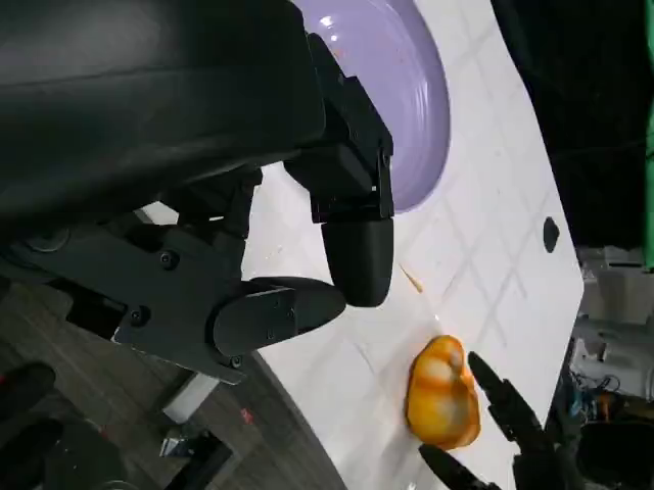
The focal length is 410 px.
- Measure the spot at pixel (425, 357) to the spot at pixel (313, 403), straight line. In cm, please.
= 13.1
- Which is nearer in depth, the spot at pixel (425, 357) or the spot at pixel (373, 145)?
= spot at pixel (373, 145)
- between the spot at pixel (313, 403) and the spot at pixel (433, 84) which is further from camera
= spot at pixel (433, 84)
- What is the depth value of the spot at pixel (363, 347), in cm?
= 34.6
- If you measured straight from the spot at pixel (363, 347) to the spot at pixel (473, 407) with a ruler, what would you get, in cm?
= 12.9
